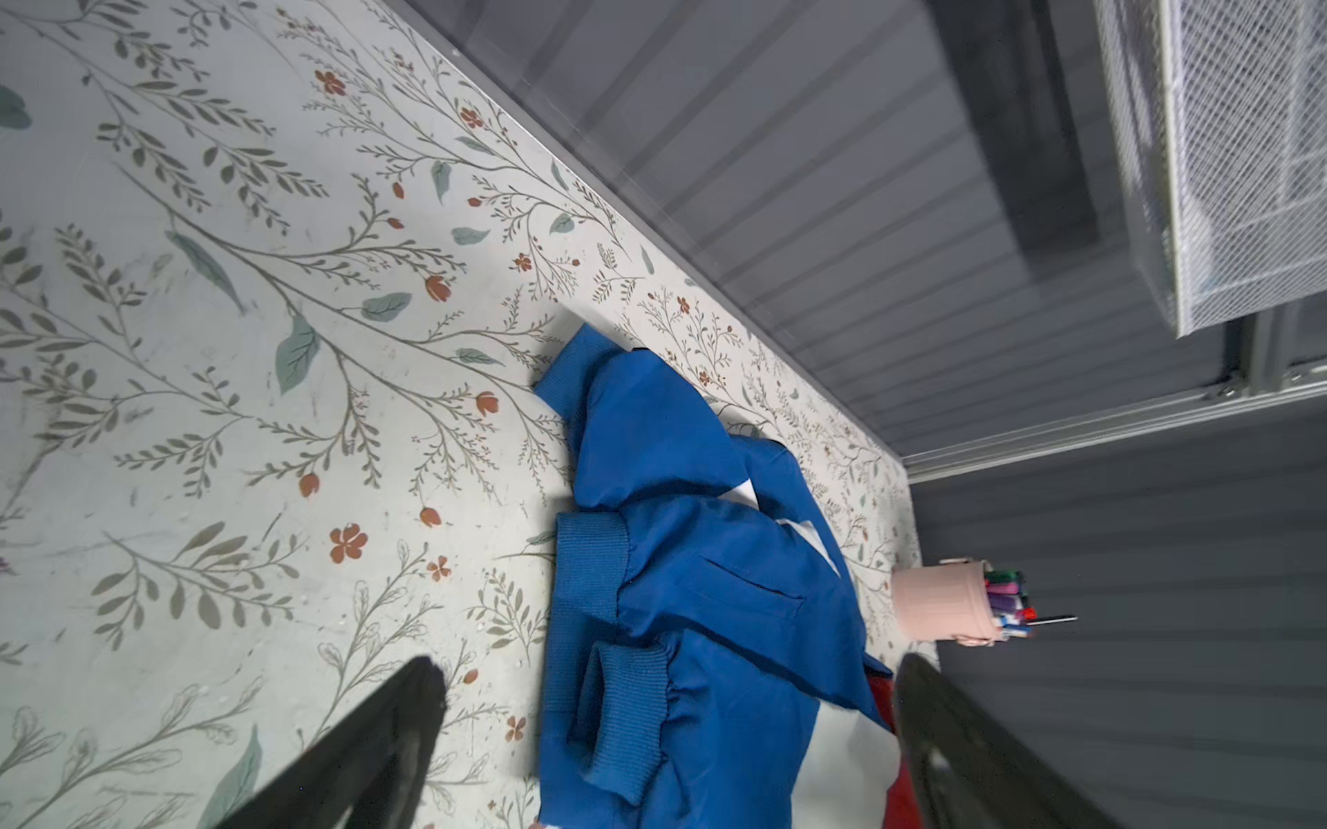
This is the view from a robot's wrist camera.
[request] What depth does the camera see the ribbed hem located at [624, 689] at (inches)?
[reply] It's roughly 9.8 inches from the lens.
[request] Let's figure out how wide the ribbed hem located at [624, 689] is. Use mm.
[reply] Roughly 48 millimeters.
